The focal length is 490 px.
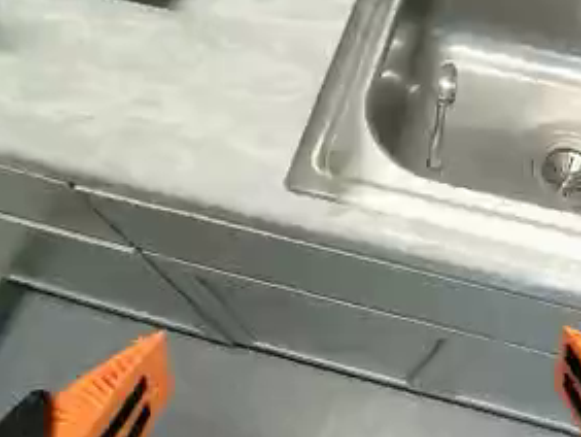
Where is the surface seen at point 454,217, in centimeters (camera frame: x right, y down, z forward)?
(13.6, 0.0, 39.6)

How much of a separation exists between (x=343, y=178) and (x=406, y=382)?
2.335 feet

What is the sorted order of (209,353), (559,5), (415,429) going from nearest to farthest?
(559,5) → (415,429) → (209,353)

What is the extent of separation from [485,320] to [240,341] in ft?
2.36

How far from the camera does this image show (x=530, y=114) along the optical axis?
0.68 m

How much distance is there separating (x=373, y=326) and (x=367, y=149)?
282mm

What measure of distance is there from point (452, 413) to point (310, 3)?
3.064 feet

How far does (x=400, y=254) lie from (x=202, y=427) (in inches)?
35.09

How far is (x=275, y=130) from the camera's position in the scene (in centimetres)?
45.4

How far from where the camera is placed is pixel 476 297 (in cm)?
42.3

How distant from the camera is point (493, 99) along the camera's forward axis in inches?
27.21

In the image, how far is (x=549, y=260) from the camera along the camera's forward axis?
0.37 metres

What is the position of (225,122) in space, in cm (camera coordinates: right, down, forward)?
(-5.7, -8.6, 46.4)

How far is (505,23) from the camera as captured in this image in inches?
26.84

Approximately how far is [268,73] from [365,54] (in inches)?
3.80

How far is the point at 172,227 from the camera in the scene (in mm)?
501

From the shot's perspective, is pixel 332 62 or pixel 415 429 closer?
pixel 332 62

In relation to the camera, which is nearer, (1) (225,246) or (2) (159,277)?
(1) (225,246)

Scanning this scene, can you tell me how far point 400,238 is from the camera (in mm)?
396

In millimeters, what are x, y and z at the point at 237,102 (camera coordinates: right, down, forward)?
(-47, -108, 473)

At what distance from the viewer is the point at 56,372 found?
3.982 ft

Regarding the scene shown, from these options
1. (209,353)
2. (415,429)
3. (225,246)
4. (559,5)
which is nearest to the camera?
(225,246)

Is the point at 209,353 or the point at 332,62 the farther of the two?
the point at 209,353
